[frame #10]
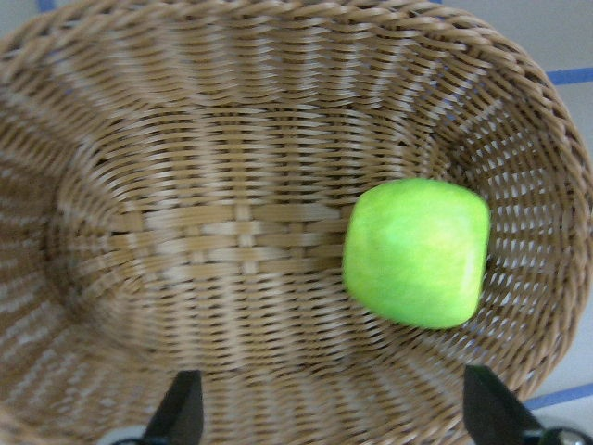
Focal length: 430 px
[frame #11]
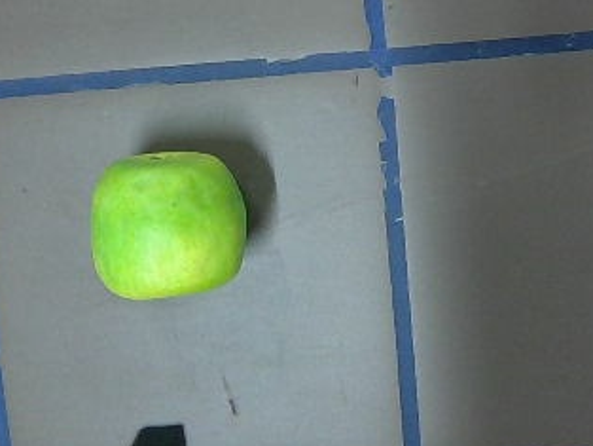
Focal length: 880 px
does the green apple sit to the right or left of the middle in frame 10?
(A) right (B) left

(A) right

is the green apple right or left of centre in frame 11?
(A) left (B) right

(A) left

